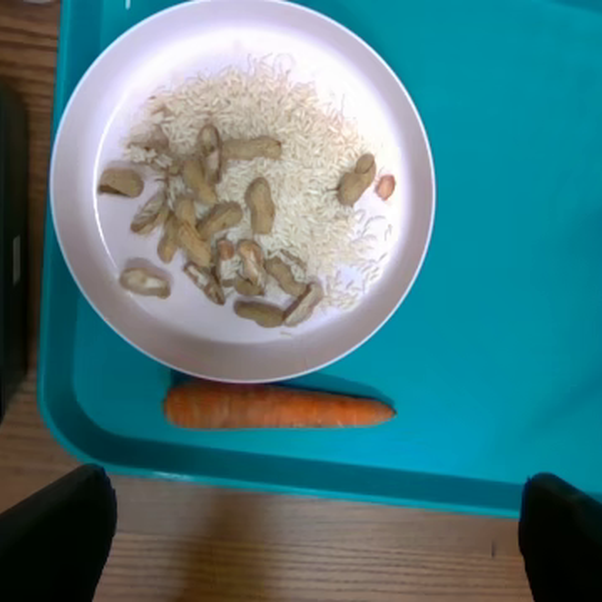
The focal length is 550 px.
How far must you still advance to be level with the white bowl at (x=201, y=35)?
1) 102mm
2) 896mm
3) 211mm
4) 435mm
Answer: 3)
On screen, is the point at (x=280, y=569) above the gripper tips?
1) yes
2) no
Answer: 2)
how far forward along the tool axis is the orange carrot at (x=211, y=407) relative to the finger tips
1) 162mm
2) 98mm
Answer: 1)
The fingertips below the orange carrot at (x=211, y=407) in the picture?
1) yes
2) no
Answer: 1)
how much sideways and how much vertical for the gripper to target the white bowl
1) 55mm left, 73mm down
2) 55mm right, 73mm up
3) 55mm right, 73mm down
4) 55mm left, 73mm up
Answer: 4)
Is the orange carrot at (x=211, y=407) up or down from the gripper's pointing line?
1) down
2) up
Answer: 1)
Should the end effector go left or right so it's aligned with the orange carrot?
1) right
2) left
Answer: 2)
